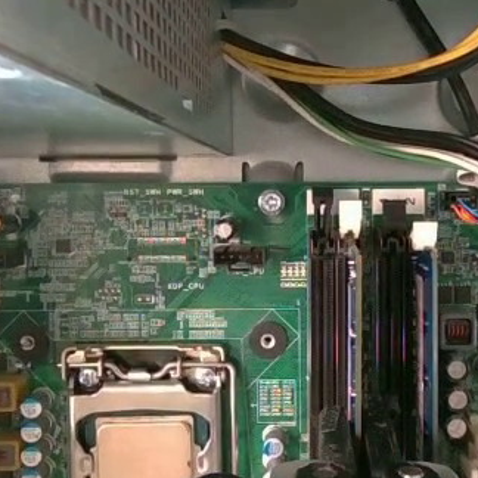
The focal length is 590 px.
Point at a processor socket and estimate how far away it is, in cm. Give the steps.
Pixel: (143, 431)
Opposite edges: (70, 440), (236, 430)
Span in pixels = √((236 − 70)² + (440 − 430)²) = 166 px
Physical span ≈ 5.0 cm
Distance = focal length × physical span ÷ span in pixels = 590 × 5.0 ÷ 166 = 17.8 cm
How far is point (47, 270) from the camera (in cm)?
18.2
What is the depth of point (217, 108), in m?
0.16
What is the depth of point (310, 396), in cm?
17.5
